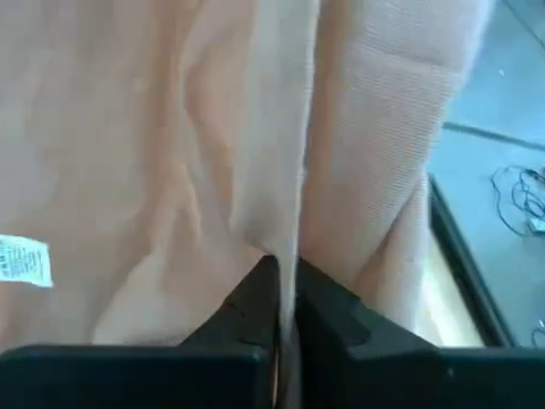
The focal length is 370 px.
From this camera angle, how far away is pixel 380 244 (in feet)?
0.368

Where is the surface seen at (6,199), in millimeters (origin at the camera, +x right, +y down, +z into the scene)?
(-142, -3, 183)

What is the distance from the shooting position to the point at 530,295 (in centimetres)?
192.9

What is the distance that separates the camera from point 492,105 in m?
2.897

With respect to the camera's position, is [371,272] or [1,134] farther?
[1,134]

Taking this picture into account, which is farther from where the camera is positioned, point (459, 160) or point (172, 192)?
point (459, 160)

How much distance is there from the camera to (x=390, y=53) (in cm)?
10.1

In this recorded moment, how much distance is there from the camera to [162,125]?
18.7 cm

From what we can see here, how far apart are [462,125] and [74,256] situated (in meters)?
2.770

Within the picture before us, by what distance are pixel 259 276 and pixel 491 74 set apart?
377.5cm

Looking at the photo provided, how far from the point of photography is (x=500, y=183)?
2.380 m

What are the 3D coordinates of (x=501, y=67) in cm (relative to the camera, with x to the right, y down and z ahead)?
(201.3, -121.1, 340.3)

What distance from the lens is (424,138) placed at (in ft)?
0.342

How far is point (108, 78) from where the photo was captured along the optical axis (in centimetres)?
18.3

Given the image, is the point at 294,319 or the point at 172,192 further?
the point at 172,192

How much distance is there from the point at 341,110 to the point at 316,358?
65mm

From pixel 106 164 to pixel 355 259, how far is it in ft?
0.461

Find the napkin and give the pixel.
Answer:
(288,245)
